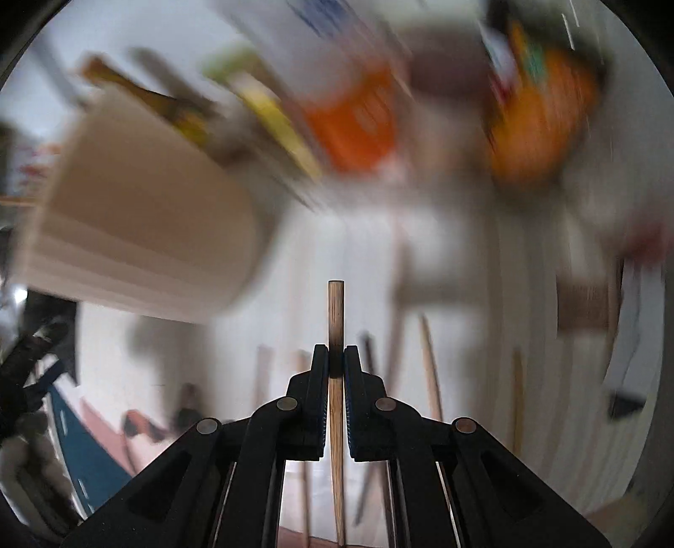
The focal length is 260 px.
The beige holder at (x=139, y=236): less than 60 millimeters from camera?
no
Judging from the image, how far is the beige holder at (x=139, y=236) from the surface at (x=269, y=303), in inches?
about 5 inches
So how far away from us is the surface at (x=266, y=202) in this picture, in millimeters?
about 260 millimeters
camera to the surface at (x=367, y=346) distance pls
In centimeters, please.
about 21 centimeters
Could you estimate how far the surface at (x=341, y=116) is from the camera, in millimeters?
about 140 millimeters
